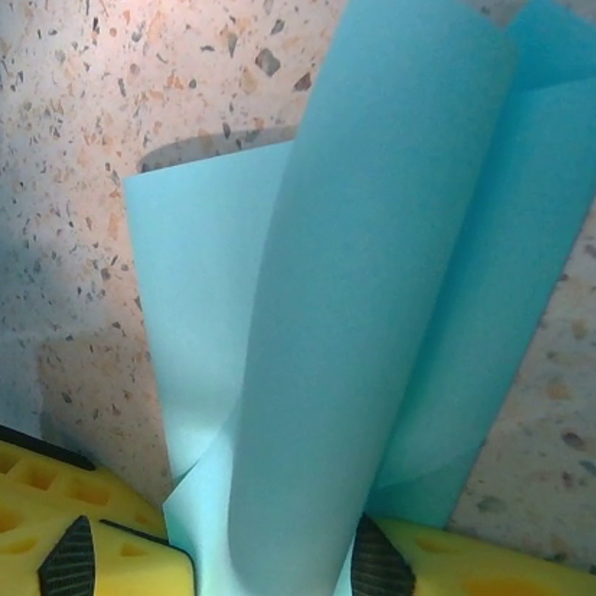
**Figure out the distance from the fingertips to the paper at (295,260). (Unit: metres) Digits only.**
0.048

